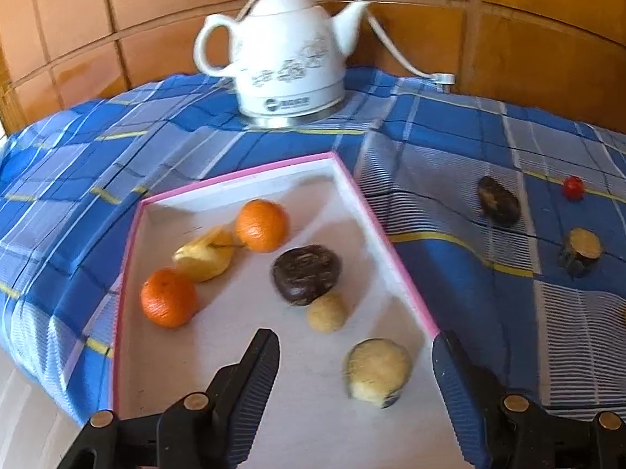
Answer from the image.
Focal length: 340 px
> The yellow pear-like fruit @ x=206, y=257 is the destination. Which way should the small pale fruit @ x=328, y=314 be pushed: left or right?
left
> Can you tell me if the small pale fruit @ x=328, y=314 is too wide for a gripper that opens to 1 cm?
yes
